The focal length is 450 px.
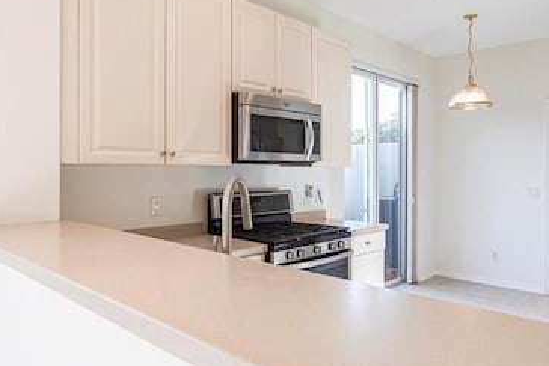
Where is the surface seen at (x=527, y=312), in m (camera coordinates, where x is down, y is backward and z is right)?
(1.18, -4.10, 2.31)

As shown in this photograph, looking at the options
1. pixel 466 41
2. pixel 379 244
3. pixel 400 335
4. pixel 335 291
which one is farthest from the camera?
pixel 466 41

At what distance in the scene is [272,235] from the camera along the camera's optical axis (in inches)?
105

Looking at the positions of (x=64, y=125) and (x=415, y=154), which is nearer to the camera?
(x=64, y=125)

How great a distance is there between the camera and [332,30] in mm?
3931

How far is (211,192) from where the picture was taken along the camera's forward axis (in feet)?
9.65

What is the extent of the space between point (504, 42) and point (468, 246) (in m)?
2.29

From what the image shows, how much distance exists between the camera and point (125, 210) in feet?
8.29

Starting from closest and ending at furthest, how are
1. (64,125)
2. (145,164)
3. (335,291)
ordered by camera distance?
(335,291) → (64,125) → (145,164)

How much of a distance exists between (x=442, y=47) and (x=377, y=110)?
1142mm

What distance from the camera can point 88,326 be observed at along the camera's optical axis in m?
0.98

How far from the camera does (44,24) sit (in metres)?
1.92

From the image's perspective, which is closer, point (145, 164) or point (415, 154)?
point (145, 164)

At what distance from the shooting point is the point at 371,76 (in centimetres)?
459

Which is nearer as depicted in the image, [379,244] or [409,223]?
[379,244]

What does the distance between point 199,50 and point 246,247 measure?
1.10 metres

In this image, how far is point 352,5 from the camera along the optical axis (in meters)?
3.75

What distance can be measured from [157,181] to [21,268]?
1.53 meters

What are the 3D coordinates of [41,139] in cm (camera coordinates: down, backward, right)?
(-18, -193, -98)

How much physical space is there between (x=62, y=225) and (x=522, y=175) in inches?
179

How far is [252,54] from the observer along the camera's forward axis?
9.12 feet

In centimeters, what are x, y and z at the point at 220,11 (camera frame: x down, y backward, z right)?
(-98, -259, -30)

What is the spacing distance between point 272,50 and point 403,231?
295 cm
